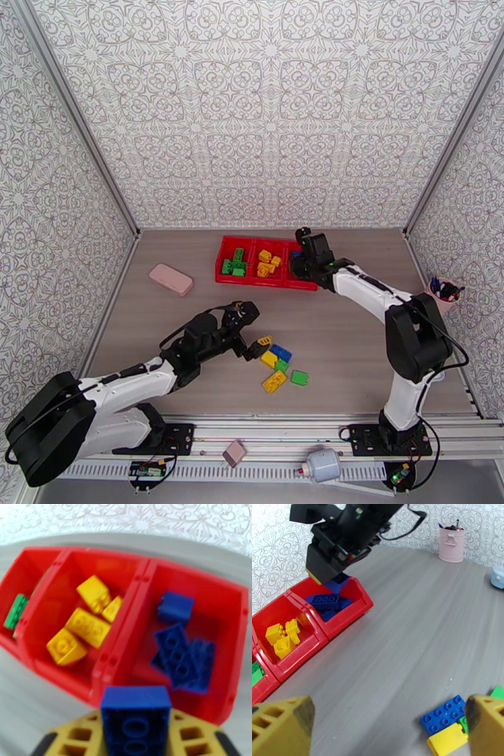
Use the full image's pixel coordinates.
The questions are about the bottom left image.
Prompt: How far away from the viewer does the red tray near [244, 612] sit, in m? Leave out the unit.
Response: 0.145

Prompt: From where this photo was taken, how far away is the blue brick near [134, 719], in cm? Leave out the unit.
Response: 6.7

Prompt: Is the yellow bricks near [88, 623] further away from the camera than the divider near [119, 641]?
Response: yep

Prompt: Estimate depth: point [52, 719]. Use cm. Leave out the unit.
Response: 21.5

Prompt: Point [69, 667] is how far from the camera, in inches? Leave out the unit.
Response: 9.0

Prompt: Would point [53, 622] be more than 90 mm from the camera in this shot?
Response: yep

